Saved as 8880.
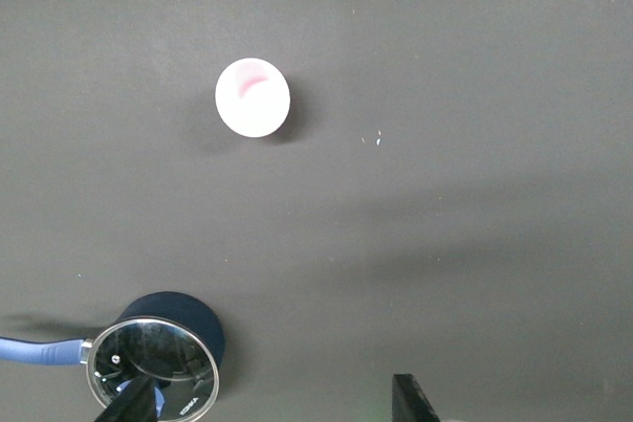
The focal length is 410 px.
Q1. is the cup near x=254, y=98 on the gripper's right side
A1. No.

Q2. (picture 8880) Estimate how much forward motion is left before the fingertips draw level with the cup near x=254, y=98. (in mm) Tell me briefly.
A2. Approx. 314 mm.

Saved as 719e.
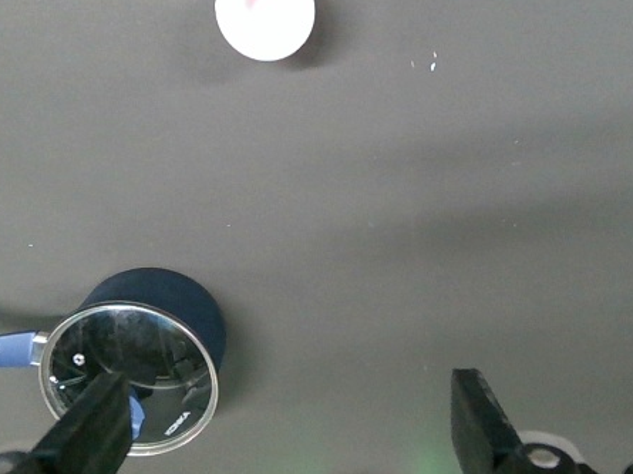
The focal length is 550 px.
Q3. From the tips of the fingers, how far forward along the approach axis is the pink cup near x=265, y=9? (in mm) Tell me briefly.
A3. 320 mm or so.

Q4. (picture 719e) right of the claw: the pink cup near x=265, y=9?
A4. No.

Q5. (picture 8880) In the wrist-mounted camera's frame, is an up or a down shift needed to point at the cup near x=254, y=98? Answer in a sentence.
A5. Go up to aim at the cup near x=254, y=98.

